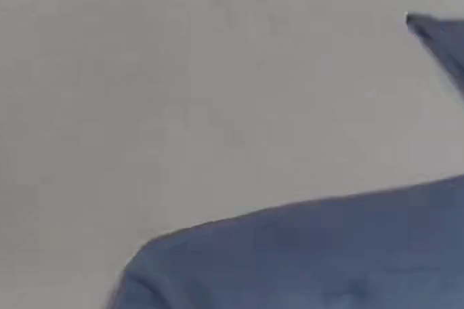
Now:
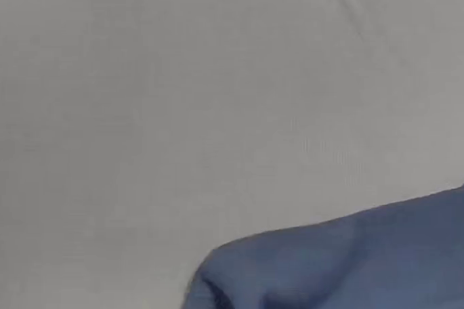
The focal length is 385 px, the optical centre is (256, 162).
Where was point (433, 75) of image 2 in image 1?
[322, 33]
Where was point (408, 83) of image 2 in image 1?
[283, 49]
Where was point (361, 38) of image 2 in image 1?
[231, 15]
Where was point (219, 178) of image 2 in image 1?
[35, 195]
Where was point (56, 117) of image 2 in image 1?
out of view
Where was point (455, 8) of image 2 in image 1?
out of view
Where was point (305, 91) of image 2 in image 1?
[144, 86]
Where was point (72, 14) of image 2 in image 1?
out of view
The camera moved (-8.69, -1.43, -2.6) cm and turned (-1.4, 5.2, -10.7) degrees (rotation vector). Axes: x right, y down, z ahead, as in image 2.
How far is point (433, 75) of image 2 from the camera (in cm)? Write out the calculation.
Same point in image 1: (322, 33)
Lens distortion: too large to triangulate
Depth ≈ 23.9 cm
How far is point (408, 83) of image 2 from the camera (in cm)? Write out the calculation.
Same point in image 1: (283, 49)
Lens distortion: too large to triangulate
Depth ≈ 22.6 cm
